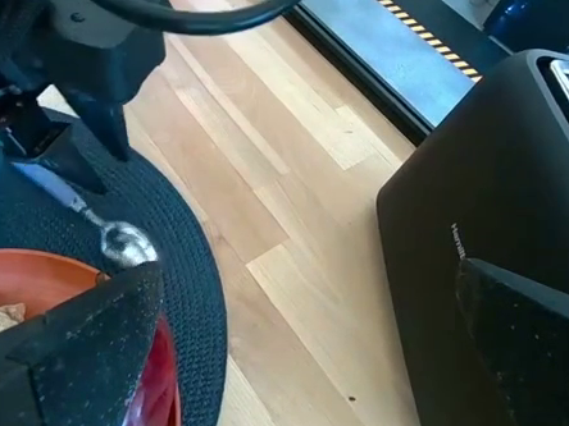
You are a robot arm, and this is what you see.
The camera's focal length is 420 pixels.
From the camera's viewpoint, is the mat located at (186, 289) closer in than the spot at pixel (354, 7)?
Yes
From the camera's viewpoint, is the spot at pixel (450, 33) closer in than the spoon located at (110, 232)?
No
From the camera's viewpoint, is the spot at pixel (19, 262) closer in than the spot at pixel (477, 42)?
Yes
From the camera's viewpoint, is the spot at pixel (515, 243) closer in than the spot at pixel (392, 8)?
Yes
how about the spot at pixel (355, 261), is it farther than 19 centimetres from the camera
Yes
